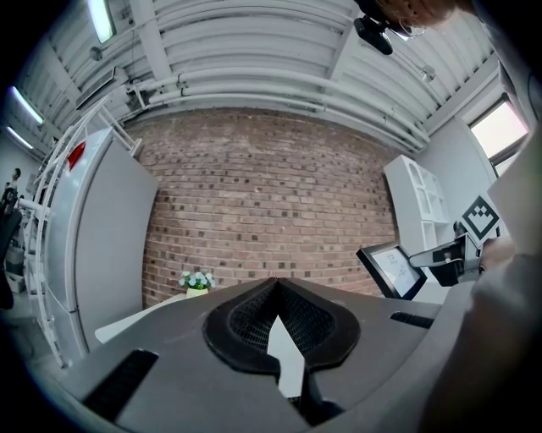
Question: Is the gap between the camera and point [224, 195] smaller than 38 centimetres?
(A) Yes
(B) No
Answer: B

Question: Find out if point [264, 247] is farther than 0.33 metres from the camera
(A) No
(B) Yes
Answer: B

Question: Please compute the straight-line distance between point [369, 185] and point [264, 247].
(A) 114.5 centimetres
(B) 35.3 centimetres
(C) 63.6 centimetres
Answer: A

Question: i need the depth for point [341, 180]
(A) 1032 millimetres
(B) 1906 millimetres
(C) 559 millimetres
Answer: A

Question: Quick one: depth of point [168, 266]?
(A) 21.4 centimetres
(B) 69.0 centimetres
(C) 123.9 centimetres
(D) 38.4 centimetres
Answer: B

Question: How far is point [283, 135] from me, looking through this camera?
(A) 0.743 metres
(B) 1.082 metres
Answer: B

